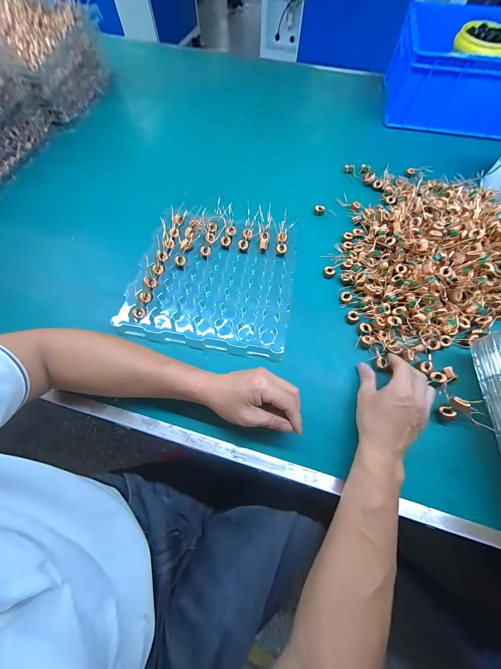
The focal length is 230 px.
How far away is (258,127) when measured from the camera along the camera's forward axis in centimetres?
101.1

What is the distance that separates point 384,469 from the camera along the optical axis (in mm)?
266

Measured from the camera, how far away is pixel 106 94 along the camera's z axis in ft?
2.380

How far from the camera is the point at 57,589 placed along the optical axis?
0.603ft

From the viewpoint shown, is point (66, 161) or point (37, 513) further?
point (66, 161)

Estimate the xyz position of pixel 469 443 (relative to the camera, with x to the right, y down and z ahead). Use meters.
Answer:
(0.314, 0.156, 0.324)

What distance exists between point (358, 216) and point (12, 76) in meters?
0.837

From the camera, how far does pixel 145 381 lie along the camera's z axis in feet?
0.991

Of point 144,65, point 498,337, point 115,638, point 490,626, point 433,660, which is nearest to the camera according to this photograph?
point 115,638

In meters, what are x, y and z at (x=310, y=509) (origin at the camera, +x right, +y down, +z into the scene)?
(0.093, 0.270, 0.350)

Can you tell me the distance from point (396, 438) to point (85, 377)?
15.81 inches

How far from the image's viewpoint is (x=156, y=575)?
0.313 meters

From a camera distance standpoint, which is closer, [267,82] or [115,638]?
[115,638]

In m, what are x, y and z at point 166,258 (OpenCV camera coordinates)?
(-0.161, -0.145, 0.433)

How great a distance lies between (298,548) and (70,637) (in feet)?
0.903

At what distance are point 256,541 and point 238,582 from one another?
1.94 inches

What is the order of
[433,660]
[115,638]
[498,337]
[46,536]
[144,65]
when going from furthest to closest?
[144,65] > [433,660] > [498,337] > [115,638] > [46,536]

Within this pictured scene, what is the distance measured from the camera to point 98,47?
25.99 inches

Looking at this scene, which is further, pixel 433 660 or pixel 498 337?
pixel 433 660

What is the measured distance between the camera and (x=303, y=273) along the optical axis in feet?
1.441

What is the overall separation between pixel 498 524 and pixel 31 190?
1.078 metres

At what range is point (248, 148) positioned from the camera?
1092 millimetres

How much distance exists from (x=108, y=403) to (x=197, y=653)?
33.6cm
